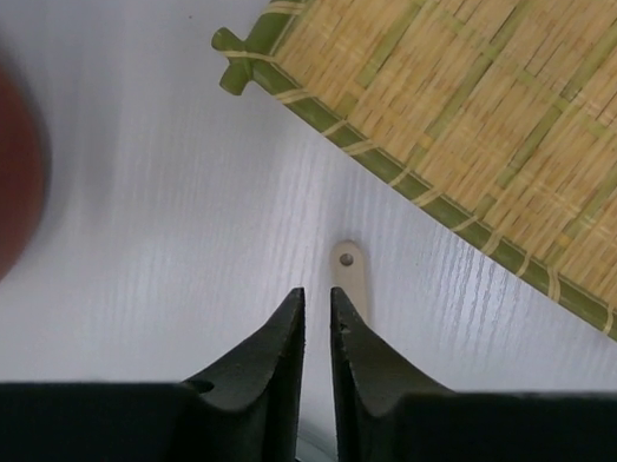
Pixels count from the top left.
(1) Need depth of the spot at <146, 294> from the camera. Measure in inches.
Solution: 8.7 inches.
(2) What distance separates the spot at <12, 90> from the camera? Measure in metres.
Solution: 0.195 metres.
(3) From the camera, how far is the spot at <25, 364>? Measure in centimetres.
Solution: 23.8 centimetres.
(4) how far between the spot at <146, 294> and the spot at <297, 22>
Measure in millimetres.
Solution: 139 millimetres.
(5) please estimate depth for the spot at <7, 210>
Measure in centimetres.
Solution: 18.1 centimetres.
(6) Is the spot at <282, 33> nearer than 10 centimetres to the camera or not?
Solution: No.
